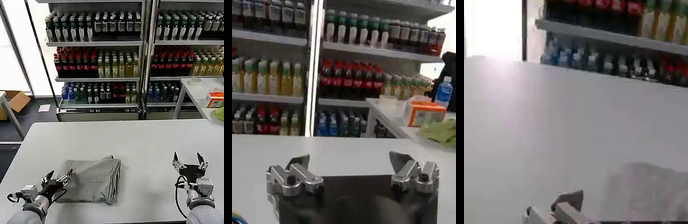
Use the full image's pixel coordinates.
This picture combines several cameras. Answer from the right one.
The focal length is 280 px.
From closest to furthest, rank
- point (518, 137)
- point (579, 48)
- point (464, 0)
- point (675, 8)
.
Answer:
1. point (518, 137)
2. point (675, 8)
3. point (579, 48)
4. point (464, 0)

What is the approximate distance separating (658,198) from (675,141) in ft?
0.404

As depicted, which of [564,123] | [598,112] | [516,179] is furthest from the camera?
[598,112]

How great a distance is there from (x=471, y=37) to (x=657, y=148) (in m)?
1.980

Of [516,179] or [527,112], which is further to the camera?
[527,112]

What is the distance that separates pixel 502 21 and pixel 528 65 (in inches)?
61.70

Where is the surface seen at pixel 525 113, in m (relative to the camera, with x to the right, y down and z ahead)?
(-0.067, 0.003, 0.397)

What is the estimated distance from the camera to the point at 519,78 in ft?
1.658

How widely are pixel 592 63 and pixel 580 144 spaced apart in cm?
102.1

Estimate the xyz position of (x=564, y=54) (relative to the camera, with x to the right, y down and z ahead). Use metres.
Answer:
(-0.050, -0.276, 1.378)

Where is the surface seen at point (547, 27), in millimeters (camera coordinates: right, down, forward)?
(-119, -372, 1287)

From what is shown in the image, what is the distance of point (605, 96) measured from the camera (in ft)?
1.545

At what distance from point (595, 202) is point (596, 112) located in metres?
0.186

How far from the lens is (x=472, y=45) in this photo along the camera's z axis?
2097mm

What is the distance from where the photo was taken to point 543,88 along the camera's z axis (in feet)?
1.565

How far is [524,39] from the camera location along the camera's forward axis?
4.103 ft

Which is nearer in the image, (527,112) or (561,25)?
(527,112)

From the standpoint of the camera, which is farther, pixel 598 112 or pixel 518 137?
pixel 598 112

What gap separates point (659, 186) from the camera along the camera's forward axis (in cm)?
28.0

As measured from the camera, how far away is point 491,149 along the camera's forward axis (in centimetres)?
31.9

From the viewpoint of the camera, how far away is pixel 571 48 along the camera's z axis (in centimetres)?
148.1

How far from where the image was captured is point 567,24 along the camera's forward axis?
126.0cm

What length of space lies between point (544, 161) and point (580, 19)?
1.077m
